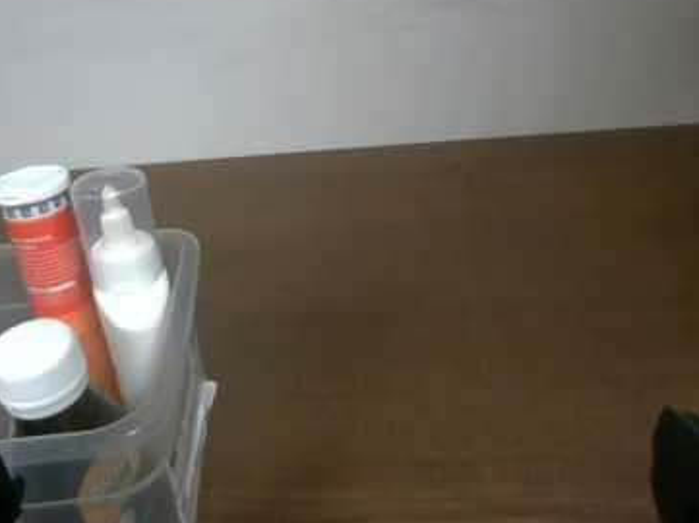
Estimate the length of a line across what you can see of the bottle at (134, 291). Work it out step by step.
Physical size ≈ 2.9 cm
Endpoints: (98, 302), (167, 282)
Apparent size = √((167 - 98)² + (302 - 282)²) = 72 px
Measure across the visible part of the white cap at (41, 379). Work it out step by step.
Physical size ≈ 3.5 cm
Endpoints: (19, 324), (55, 414)
Apparent size = √((55 - 19)² + (414 - 324)²) = 97 px
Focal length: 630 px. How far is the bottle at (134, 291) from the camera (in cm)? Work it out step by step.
Depth = focal length × physical size / apparent size = 630 × 2.9 / 72 = 25.4 cm
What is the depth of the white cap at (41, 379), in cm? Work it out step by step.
Depth = focal length × physical size / apparent size = 630 × 3.5 / 97 = 22.7 cm
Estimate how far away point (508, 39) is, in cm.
56.8
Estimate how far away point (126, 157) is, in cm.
64.0
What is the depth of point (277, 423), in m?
0.321
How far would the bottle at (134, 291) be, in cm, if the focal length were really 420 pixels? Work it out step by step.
Depth = focal length × physical size / apparent size = 420 × 2.9 / 72 = 16.9 cm
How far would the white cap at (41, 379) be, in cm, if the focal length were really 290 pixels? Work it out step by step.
Depth = focal length × physical size / apparent size = 290 × 3.5 / 97 = 10.5 cm
